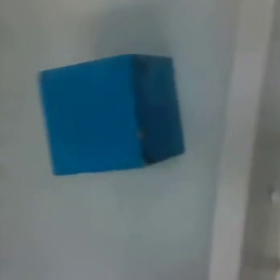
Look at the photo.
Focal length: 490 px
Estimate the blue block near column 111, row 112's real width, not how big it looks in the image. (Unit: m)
0.069 m
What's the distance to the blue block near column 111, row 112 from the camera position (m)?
0.222 m
